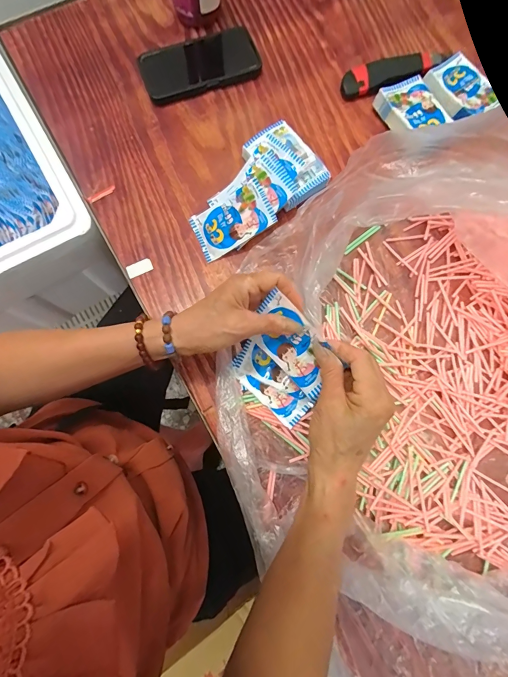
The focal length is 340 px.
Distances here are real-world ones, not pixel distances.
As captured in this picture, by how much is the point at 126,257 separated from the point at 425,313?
39.0cm

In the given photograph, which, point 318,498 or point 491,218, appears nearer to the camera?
point 318,498

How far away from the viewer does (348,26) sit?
20.54 inches

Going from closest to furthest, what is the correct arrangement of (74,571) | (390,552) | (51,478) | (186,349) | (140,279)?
1. (74,571)
2. (51,478)
3. (186,349)
4. (390,552)
5. (140,279)

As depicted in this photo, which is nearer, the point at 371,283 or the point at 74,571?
the point at 74,571

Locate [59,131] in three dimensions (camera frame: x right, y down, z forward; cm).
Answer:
(-27.9, -29.7, 48.4)

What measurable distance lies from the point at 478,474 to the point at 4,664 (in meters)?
0.442

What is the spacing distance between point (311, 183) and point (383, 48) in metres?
0.281

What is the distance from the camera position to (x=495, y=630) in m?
0.312

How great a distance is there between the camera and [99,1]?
0.513 metres

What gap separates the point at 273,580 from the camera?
0.983 ft

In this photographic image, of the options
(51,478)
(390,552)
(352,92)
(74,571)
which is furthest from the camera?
(352,92)

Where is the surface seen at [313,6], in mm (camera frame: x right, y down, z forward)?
(92, -515, 523)

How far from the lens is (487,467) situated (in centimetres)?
39.4

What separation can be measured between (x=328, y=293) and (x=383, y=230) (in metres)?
0.117

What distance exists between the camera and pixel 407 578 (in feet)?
1.112

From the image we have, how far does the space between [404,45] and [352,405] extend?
1.888 ft

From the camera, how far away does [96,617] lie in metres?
0.193

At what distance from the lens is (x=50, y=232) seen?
432mm

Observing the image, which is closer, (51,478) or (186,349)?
(51,478)

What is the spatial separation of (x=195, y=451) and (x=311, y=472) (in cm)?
43.8

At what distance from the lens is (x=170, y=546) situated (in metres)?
0.375

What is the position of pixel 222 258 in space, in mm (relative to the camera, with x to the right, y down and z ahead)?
(-41, -104, 438)
